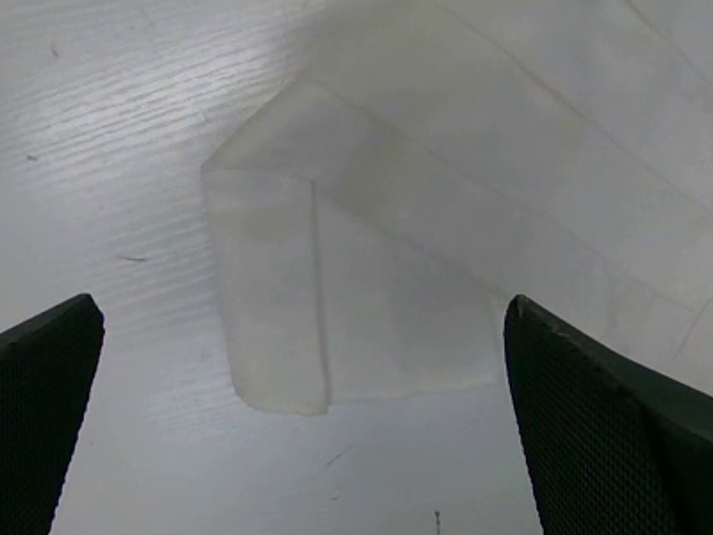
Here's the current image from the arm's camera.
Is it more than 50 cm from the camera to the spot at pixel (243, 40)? No
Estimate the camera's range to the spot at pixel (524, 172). ~28.9 cm
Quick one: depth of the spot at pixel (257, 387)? ~30.9 cm
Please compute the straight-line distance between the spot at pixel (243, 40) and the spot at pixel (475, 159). ~10.5 cm
